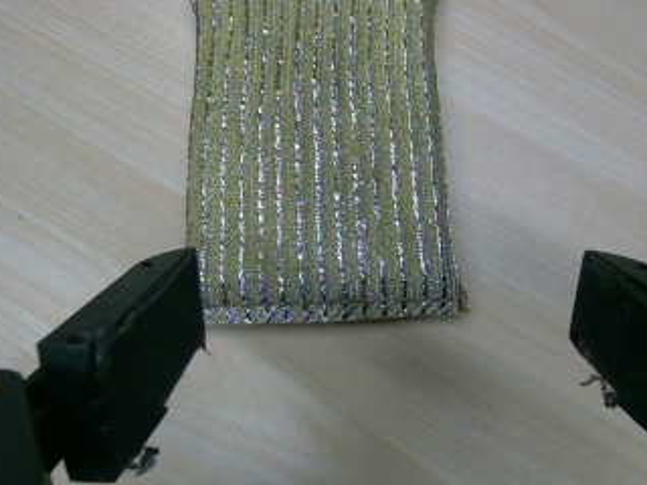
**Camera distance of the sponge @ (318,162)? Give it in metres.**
Roughly 0.160 metres.

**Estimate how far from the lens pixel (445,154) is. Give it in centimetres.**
Roughly 15.7 centimetres.

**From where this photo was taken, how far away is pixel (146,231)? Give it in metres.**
Roughly 0.161 metres.

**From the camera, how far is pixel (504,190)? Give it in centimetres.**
Roughly 15.3 centimetres.

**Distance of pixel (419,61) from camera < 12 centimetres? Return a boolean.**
False

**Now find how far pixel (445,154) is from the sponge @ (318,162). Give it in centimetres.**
Roughly 4.6 centimetres.

